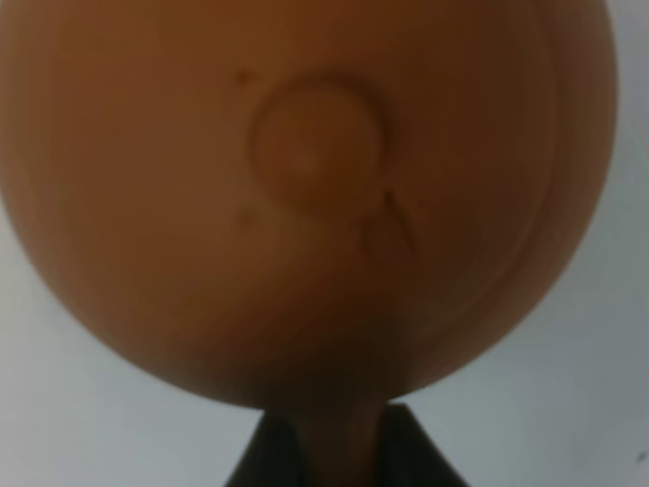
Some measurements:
How far off is the spot at pixel 532,434 from whoever took this picture?
a: 238 mm b: 165 mm
=> a: 238 mm
How far off is the spot at pixel 152,416 from whoever took this picture?
a: 200 mm b: 133 mm
=> a: 200 mm
How far off is the spot at pixel 17,404 from whoever took this picture?
a: 426 mm b: 283 mm c: 189 mm d: 125 mm
=> c: 189 mm
How far off is the spot at pixel 75,455 from whoever took this picture?
a: 196 mm b: 100 mm
=> a: 196 mm
How far off is the spot at pixel 115,425 from whoever took this picture?
a: 288 mm b: 197 mm c: 617 mm d: 422 mm
=> b: 197 mm
